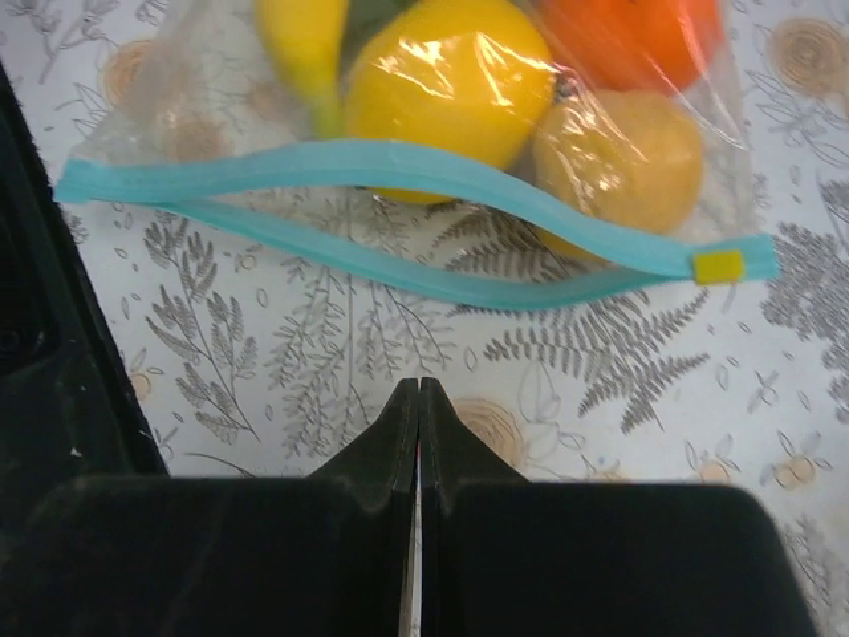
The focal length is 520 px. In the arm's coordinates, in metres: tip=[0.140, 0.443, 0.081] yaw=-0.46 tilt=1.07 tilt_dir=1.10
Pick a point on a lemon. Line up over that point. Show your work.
Lemon: pixel (455, 78)
Going straight down, the gripper lands at: (419, 402)
Gap right in the picture ~ 0.012 m
Gap up in the picture ~ 0.098 m
Picture right, in the arm's axes = (cos(yaw), sin(yaw)) = (cos(-0.46), sin(-0.46)) = (0.896, -0.444)
Picture up, in the arm's axes = (-sin(yaw), cos(yaw)) = (0.444, 0.896)
Move = gap right * picture right + gap up * picture up = 0.012 * (0.896, -0.444) + 0.098 * (0.444, 0.896) = (0.054, 0.082) m
Target = tip + move = (0.140, 0.443) + (0.054, 0.082) = (0.194, 0.525) m
Length of the move = sqrt(0.054**2 + 0.082**2) = 0.098 m
Lined up already (within 0.02 m)? 0.098 >= 0.02, so no
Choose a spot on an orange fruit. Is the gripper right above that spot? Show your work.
Orange fruit: pixel (624, 45)
Going straight down, the gripper lands at: (419, 402)
Gap right in the picture ~ 0.073 m
Gap up in the picture ~ 0.122 m
Picture right, in the arm's axes = (cos(yaw), sin(yaw)) = (cos(-0.46), sin(-0.46)) = (0.896, -0.444)
Picture up, in the arm's axes = (-sin(yaw), cos(yaw)) = (0.444, 0.896)
Move = gap right * picture right + gap up * picture up = 0.073 * (0.896, -0.444) + 0.122 * (0.444, 0.896) = (0.120, 0.077) m
Target = tip + move = (0.140, 0.443) + (0.120, 0.077) = (0.260, 0.520) m
Length of the move = sqrt(0.120**2 + 0.077**2) = 0.143 m
Lined up (within 0.02 m)? 0.143 >= 0.02, so no
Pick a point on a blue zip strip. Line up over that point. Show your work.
Blue zip strip: pixel (340, 162)
Going straight down, the gripper lands at: (419, 402)
Gap right in the picture ~ -0.022 m
Gap up in the picture ~ 0.063 m
Picture right, in the arm's axes = (cos(yaw), sin(yaw)) = (cos(-0.46), sin(-0.46)) = (0.896, -0.444)
Picture up, in the arm's axes = (-sin(yaw), cos(yaw)) = (0.444, 0.896)
Move = gap right * picture right + gap up * picture up = -0.022 * (0.896, -0.444) + 0.063 * (0.444, 0.896) = (0.008, 0.066) m
Target = tip + move = (0.140, 0.443) + (0.008, 0.066) = (0.148, 0.509) m
Length of the move = sqrt(0.008**2 + 0.066**2) = 0.066 m
Lined up already (within 0.02 m)? 0.066 >= 0.02, so no
